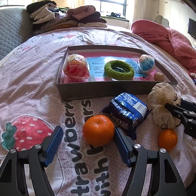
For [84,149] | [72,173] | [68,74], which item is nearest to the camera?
[72,173]

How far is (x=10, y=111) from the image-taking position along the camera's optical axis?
12.5cm

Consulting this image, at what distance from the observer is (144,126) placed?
0.442 ft

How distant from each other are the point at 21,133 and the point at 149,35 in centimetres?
103.0

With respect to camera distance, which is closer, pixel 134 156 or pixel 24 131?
pixel 134 156

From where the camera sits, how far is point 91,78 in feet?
0.676

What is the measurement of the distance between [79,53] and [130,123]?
28.9cm

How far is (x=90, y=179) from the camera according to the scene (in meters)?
0.080

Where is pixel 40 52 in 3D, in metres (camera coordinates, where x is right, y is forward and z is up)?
(-0.240, 0.313, 0.202)

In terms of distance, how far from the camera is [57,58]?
0.271 meters

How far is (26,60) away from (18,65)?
4.2cm

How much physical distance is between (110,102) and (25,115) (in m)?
0.146

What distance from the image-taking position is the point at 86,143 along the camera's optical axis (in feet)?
0.369

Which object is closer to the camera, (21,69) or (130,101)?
(130,101)

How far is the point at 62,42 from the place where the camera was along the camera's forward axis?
391mm

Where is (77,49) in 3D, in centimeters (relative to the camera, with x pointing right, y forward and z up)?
(-7.0, 30.0, 17.9)

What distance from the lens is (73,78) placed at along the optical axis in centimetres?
17.2
